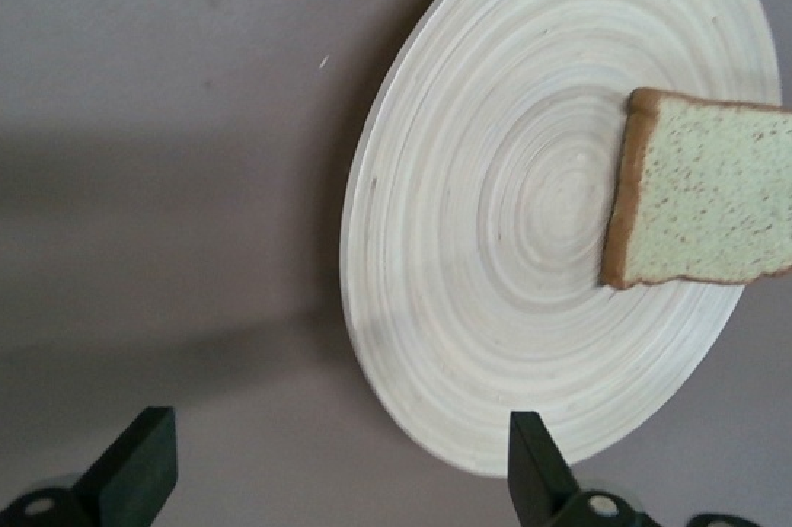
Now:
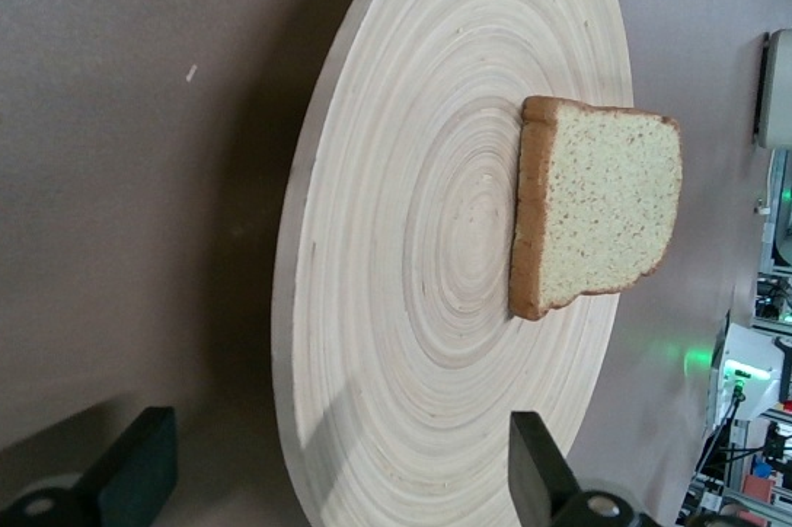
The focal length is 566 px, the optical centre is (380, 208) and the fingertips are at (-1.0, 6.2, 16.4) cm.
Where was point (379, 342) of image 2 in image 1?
[446, 267]
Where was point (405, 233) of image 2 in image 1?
[482, 190]
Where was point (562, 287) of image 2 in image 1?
[654, 266]
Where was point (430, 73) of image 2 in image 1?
[513, 65]
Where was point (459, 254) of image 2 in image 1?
[543, 217]
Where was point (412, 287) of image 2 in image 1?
[487, 234]
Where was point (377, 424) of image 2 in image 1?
[436, 327]
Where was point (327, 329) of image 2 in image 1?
[388, 240]
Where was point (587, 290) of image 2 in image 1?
[685, 275]
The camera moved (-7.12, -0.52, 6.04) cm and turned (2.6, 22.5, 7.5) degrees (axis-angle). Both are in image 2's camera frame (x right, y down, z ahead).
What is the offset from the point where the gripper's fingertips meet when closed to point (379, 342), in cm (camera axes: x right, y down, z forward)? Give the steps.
In image 1: (446, 267)
Lens distortion: small
Without the rotation = (446, 267) rotated by (-2.6, -22.5, -7.5) degrees = (229, 301)
Disparity in x = 229 - 379 = -150 px
Pixels from centre = 229 - 380 = -151 px
Depth = (focal length · move right - pixels from centre · move ahead) / disparity = (566 · (-7.12) - (-151) · 6.04) / (-150) = (-4029.92 - (-912.04)) / (-150) = -3117.88 / (-150) = 20.8 cm
Right of the camera = (x - centre x) · depth / focal length = (379 - 380) · 20.8 / 566 = 0.0 cm
Down from the camera = (y - centre y) · depth / focal length = (342 - 208) · 20.8 / 566 = 4.9 cm
From the fingertips = (right, down, depth) - fingertips = (0.0, 4.9, 20.8) - (-1.0, 6.2, 16.4) = (1.0, -1.3, 4.4) cm
Would the fingertips close on that exact spot? no
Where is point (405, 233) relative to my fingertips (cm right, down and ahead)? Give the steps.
In image 1: (482, 190)
Lens distortion: small
Without the rotation = (482, 190) rotated by (-2.6, -22.5, -7.5) degrees = (256, 217)
Disparity in x = 256 - 405 = -149 px
Pixels from centre = 256 - 380 = -124 px
Depth = (focal length · move right - pixels from centre · move ahead) / disparity = (566 · (-7.12) - (-124) · 6.04) / (-149) = (-4029.92 - (-748.96)) / (-149) = -3280.96 / (-149) = 22.0 cm
Right of the camera = (x - centre x) · depth / focal length = (405 - 380) · 22.0 / 566 = 1.0 cm
Down from the camera = (y - centre y) · depth / focal length = (233 - 208) · 22.0 / 566 = 1.0 cm
From the fingertips = (right, down, depth) - fingertips = (1.0, 1.0, 22.0) - (-1.0, 6.2, 16.4) = (2.0, -5.2, 5.6) cm
Would the fingertips close on that exact spot? no
